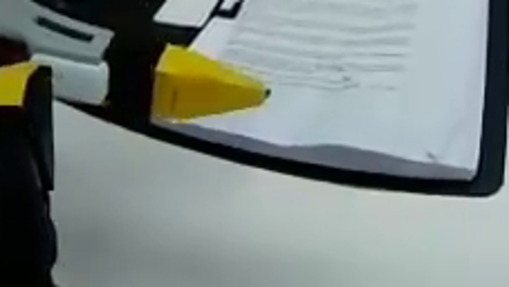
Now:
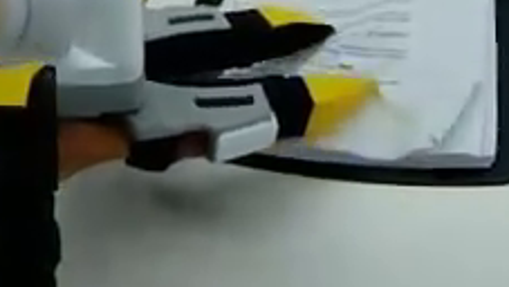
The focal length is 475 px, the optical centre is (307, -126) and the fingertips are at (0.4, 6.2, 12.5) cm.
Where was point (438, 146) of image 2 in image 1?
[431, 158]
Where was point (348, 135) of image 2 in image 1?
[348, 144]
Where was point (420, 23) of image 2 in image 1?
[418, 48]
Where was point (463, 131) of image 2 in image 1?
[453, 146]
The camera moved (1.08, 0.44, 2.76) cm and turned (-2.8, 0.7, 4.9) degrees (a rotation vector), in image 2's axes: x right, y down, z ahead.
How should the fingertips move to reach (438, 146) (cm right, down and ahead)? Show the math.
Match in image 1: (431, 158)
Lens distortion: too large to triangulate
Depth by eye ≈ 19.4 cm
Right of the camera ≈ 6.3 cm
Down from the camera ≈ 13.0 cm
Offset = (right, down, depth) - fingertips = (6.3, 13.0, 19.4) - (0.4, 6.2, 12.5) = (5.9, 6.8, 6.9) cm
Is that point where the fingertips would close? no
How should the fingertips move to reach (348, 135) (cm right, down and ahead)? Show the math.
Match in image 1: (348, 144)
Lens distortion: too large to triangulate
Depth by eye ≈ 21.3 cm
Right of the camera ≈ 2.1 cm
Down from the camera ≈ 13.2 cm
Offset = (right, down, depth) - fingertips = (2.1, 13.2, 21.3) - (0.4, 6.2, 12.5) = (1.7, 7.0, 8.8) cm
Is that point where the fingertips would close? no
